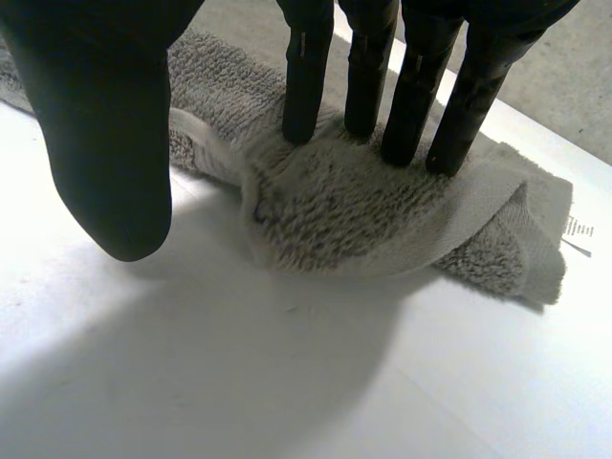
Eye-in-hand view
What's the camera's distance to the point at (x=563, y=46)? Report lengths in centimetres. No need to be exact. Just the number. 48
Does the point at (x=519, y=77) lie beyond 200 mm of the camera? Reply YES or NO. YES
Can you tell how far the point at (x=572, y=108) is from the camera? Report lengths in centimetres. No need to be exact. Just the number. 50
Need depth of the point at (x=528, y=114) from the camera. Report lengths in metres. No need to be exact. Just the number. 0.53
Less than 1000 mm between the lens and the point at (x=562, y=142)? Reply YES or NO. YES
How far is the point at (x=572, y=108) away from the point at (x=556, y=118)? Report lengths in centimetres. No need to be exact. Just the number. 2
